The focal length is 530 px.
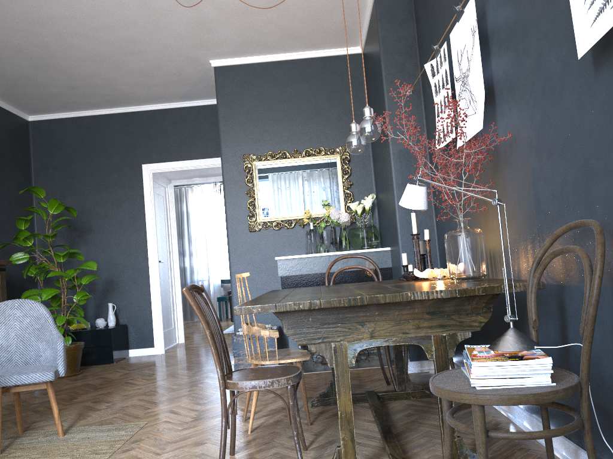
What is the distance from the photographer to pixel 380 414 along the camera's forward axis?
9.00 ft

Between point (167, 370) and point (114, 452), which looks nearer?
point (114, 452)

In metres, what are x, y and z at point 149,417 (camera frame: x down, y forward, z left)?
(1.13, 3.33, 0.99)

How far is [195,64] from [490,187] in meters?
3.63

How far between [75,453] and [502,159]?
2602mm

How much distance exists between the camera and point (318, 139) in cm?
525

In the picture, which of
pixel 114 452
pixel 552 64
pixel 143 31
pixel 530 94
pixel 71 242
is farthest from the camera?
pixel 71 242

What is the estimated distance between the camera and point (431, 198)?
4.09m

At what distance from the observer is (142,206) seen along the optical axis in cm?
640

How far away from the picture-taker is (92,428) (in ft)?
10.4

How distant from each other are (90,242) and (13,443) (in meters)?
3.69

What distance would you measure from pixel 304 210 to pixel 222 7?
1893 millimetres

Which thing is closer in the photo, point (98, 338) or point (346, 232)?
point (346, 232)

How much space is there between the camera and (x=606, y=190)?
5.53 ft

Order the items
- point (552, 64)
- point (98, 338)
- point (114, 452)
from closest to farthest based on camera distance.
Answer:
1. point (552, 64)
2. point (114, 452)
3. point (98, 338)

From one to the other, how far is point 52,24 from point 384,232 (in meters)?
3.29

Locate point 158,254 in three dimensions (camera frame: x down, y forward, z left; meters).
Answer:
(0.20, 6.38, 1.78)

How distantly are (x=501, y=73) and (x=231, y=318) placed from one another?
6233 mm

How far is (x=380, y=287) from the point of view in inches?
100

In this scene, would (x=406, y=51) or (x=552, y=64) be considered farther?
(x=406, y=51)

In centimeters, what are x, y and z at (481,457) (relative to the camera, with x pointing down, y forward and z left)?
(61, 147, -48)

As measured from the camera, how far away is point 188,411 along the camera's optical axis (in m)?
3.40

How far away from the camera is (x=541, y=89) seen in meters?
2.09
